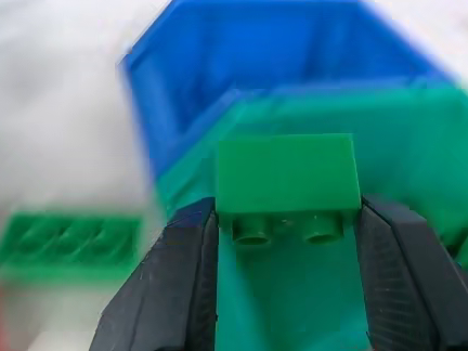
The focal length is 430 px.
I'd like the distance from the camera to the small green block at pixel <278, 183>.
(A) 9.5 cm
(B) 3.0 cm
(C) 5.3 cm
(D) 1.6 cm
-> (A)
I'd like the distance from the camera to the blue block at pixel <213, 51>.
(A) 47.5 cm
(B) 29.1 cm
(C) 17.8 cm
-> (B)
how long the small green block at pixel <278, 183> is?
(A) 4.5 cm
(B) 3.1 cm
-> (B)
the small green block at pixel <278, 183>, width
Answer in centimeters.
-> 2.2 cm
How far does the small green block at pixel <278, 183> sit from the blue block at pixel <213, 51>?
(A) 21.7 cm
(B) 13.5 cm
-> (A)
